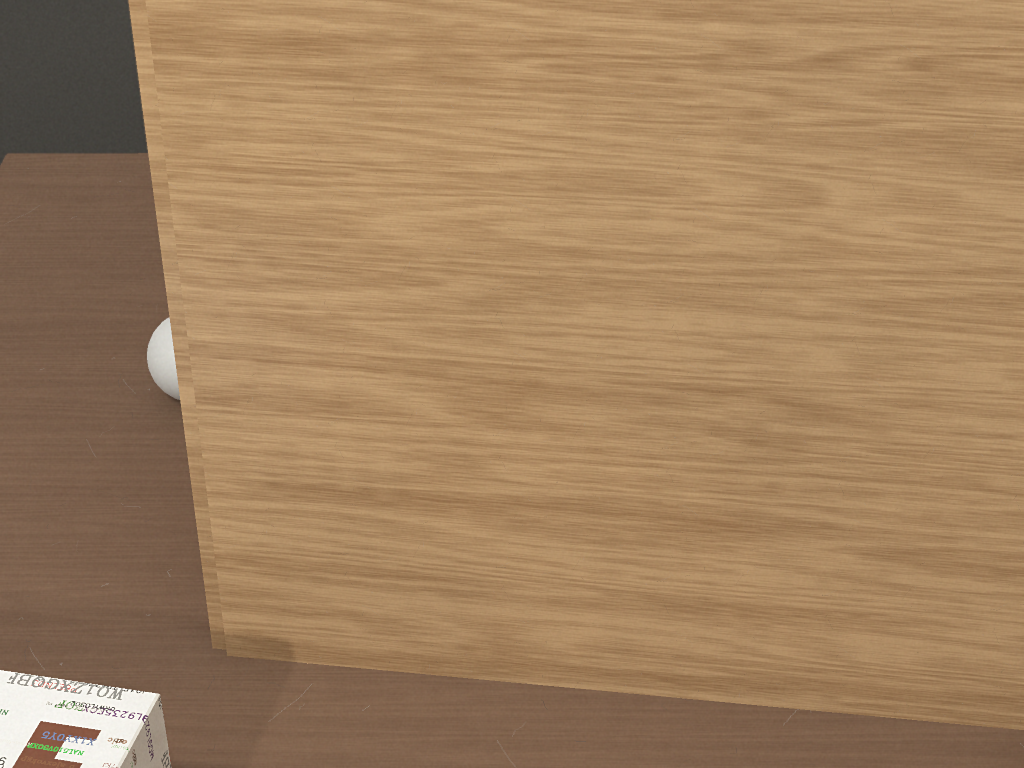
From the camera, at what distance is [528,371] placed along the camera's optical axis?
0.68m

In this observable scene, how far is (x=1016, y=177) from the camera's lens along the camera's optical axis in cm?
60.8

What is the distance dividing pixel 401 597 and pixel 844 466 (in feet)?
0.58

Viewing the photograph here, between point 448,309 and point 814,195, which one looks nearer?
point 814,195

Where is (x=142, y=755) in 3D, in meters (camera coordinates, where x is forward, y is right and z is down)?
(0.637, -0.121, 0.121)

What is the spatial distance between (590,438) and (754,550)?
74 millimetres

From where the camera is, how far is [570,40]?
60.5cm

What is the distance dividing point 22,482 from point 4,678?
0.23m

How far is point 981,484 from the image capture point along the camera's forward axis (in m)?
0.67

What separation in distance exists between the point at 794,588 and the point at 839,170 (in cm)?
17.1

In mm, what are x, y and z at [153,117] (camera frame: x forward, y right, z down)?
(647, -119, -88)

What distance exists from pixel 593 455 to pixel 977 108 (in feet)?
0.60

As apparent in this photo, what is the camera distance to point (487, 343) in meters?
0.67

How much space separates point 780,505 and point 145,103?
259 millimetres

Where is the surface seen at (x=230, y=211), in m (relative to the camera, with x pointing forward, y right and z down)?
(0.658, -0.095, -0.058)

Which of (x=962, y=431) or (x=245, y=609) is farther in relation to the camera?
(x=245, y=609)

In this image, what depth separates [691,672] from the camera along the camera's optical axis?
2.428 ft

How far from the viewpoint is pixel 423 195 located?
2.111 ft

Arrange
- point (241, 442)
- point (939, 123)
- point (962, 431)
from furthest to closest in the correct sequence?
point (241, 442), point (962, 431), point (939, 123)

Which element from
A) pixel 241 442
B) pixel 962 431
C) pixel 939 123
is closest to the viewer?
pixel 939 123

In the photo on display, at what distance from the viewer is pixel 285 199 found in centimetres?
65.2

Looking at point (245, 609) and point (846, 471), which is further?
point (245, 609)

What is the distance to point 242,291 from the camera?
26.59 inches
